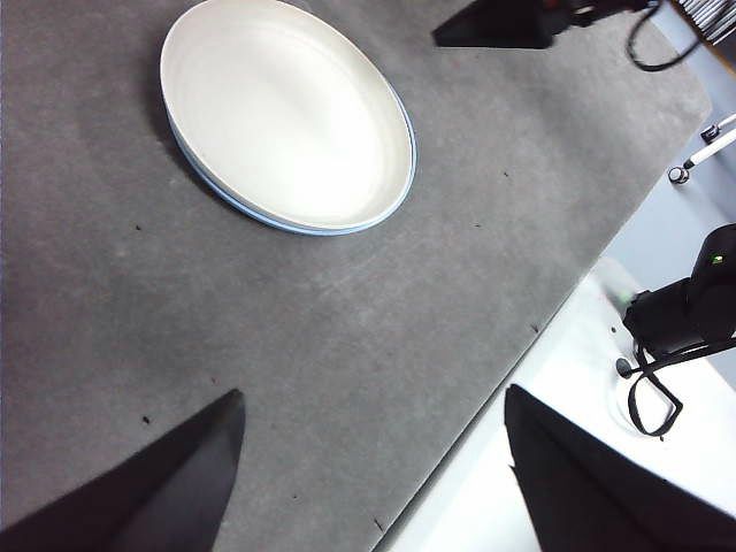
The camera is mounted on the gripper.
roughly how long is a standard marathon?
about 42.2 km
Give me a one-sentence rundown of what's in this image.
A wrist-camera view of a speckled grey surface with a shallow round dish near the top, dark gripper fingers at the bottom edge, and some black equipment with cables over a white area on the right.
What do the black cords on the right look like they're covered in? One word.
Plastic
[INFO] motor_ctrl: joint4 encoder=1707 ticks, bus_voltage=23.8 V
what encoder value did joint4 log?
Joint4's encoder logged 1707 ticks.
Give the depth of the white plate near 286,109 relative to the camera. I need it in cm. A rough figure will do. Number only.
43
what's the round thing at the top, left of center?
a white plate with a blue outside
